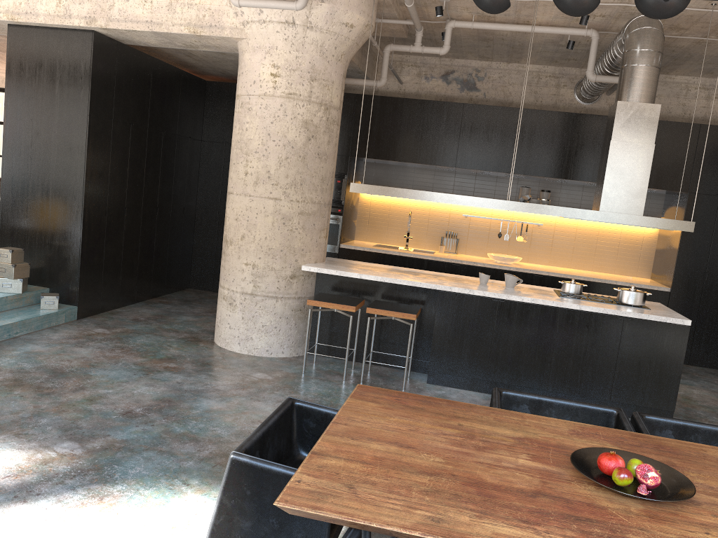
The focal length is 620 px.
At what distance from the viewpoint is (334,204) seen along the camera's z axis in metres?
8.67

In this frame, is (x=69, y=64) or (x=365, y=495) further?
(x=69, y=64)

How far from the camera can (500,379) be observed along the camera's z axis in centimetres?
571

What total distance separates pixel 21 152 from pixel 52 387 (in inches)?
124

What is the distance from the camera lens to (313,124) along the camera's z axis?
19.5ft

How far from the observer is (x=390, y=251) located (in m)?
8.61

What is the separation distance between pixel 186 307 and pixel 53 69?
311 centimetres

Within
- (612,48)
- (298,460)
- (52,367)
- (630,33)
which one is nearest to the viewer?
(298,460)

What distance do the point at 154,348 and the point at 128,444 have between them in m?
2.20

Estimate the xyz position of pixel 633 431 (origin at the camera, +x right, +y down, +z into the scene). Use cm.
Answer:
(135, 80, 305)

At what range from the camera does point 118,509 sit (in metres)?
3.13

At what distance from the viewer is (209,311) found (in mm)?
7860

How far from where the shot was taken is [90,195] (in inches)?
261

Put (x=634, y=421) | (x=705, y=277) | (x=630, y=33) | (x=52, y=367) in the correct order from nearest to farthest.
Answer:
(x=634, y=421), (x=52, y=367), (x=630, y=33), (x=705, y=277)

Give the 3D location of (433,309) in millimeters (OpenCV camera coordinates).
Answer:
(734, 396, 6111)

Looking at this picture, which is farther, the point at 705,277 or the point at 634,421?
the point at 705,277

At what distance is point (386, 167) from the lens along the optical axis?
9.49 m

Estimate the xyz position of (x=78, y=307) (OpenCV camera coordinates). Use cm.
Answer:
(-301, 42, 669)

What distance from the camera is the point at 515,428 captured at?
2.78 metres

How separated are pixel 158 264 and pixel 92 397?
388 centimetres

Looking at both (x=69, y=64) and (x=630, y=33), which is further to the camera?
(x=69, y=64)

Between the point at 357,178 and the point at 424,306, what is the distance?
3687mm

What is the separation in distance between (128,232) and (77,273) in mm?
976
